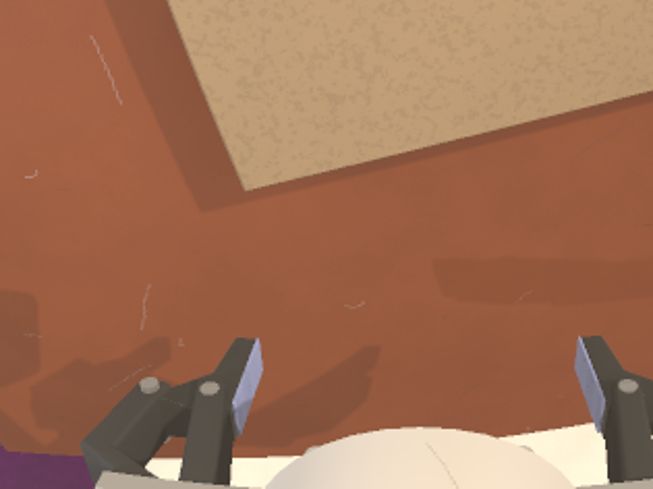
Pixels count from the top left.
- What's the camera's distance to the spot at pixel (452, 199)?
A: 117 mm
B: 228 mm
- B
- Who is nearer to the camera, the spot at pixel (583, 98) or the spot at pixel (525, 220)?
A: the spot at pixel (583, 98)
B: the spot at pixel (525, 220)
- A
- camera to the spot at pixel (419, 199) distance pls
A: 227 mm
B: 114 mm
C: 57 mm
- A
